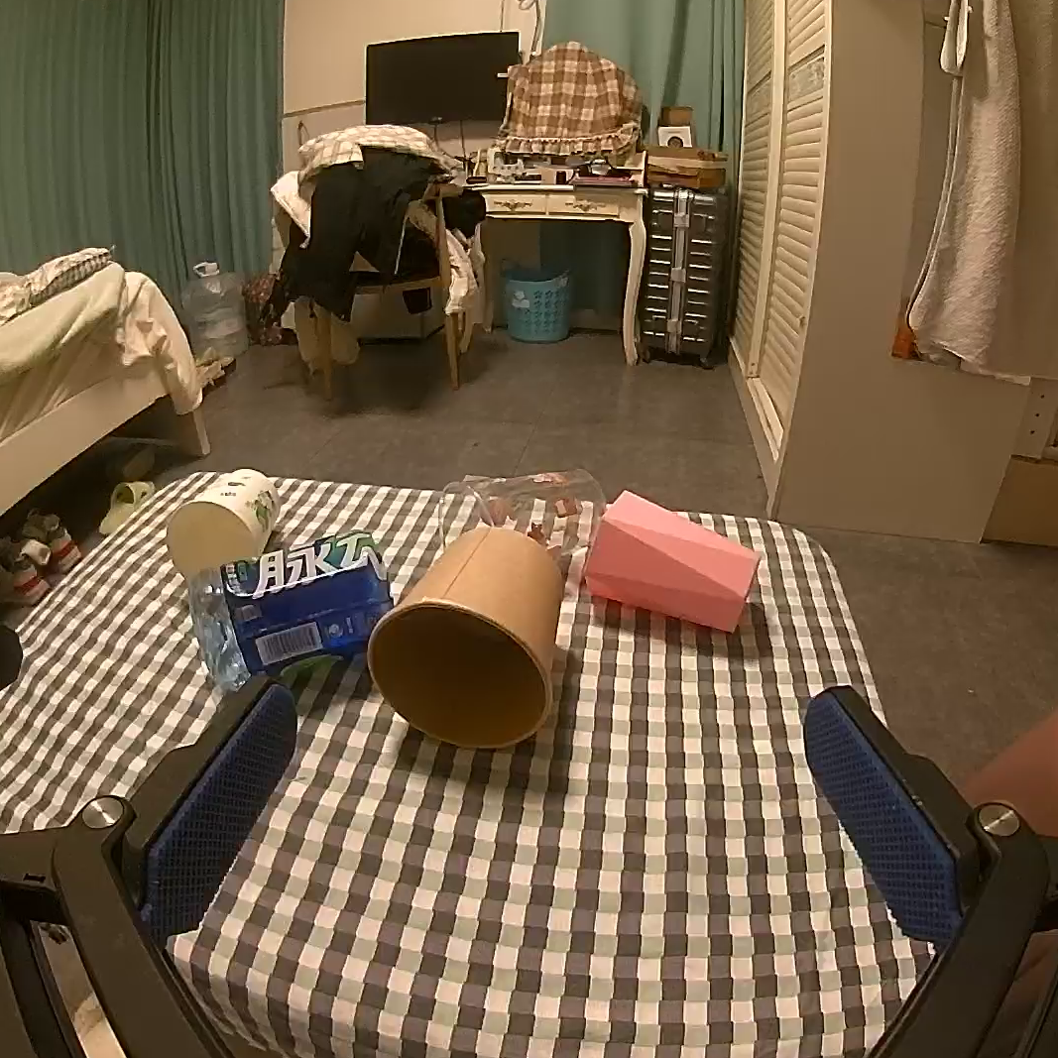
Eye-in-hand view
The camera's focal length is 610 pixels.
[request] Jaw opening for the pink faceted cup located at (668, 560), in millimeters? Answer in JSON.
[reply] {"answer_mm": 59}
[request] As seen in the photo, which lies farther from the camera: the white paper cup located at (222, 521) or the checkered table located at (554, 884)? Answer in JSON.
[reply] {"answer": "white paper cup"}
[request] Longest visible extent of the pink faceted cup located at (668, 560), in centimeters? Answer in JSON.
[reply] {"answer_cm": 9.6}
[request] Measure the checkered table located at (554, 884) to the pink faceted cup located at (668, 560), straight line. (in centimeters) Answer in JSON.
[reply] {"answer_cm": 19.1}
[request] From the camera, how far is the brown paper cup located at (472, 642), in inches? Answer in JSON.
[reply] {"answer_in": 13.2}
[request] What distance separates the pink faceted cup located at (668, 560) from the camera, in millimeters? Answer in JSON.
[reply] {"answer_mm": 348}
